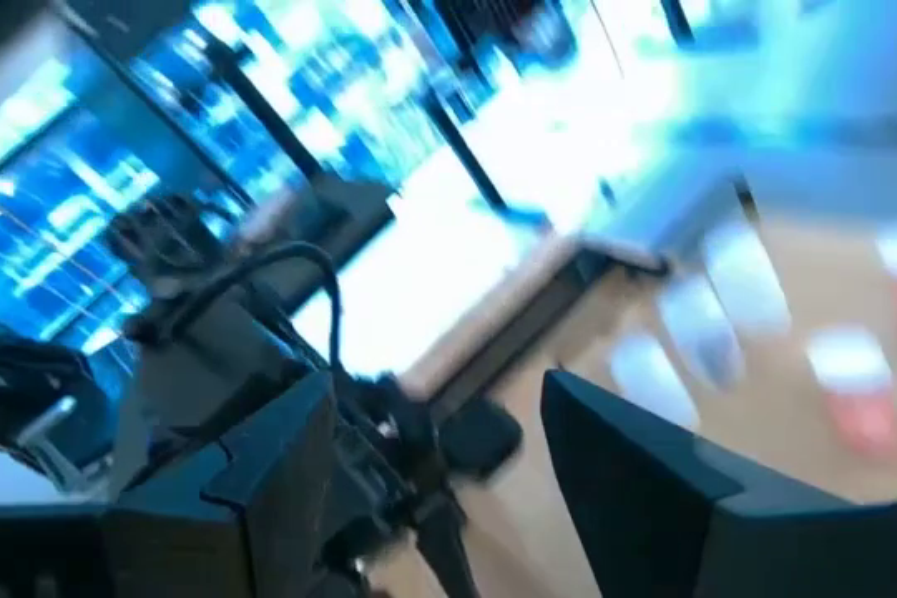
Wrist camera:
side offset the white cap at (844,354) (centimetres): right: 19.3
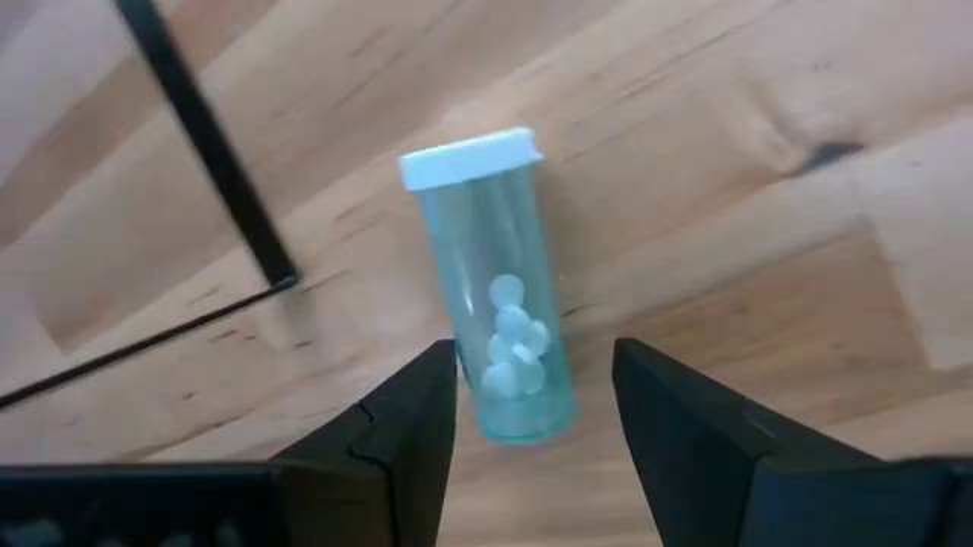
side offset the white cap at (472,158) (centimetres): left: 1.5
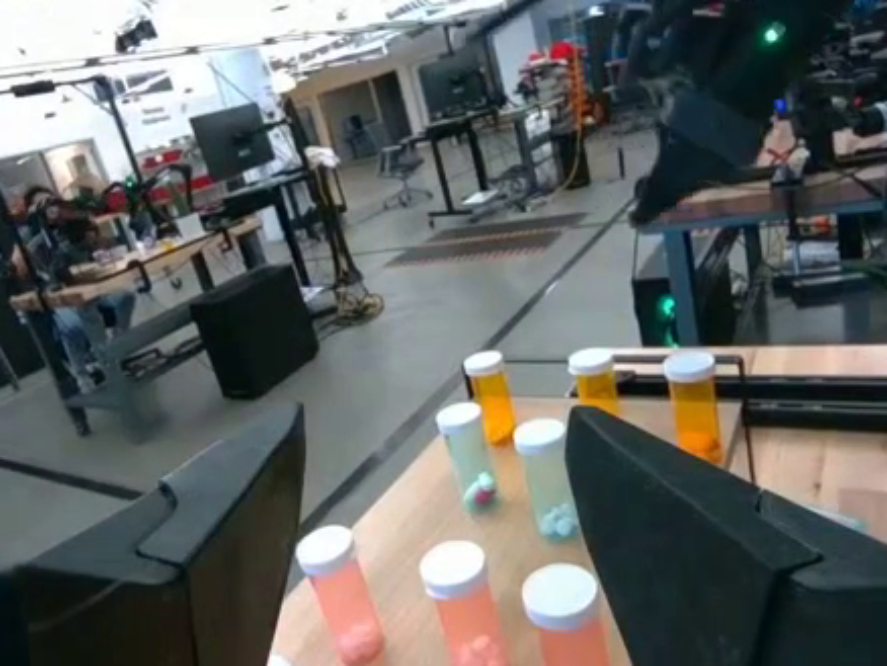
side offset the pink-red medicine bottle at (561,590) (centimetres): right: 5.2
